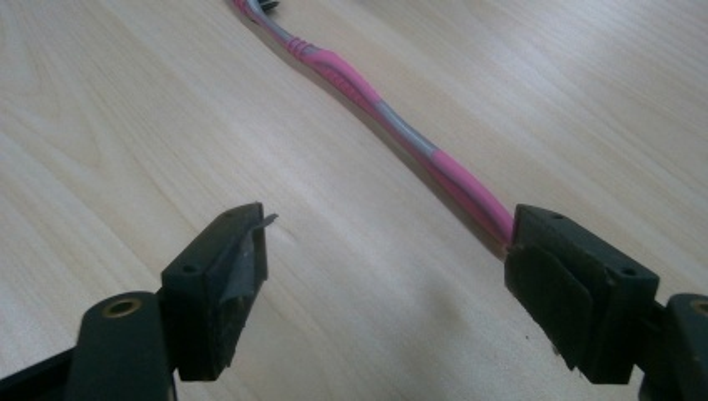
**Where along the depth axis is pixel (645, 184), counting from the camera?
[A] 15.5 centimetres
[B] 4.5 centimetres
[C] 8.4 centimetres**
A

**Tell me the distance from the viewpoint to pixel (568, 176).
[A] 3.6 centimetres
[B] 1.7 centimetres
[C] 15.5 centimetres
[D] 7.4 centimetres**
C

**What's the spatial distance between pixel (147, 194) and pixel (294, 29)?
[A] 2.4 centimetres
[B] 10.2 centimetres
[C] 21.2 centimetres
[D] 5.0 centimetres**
B

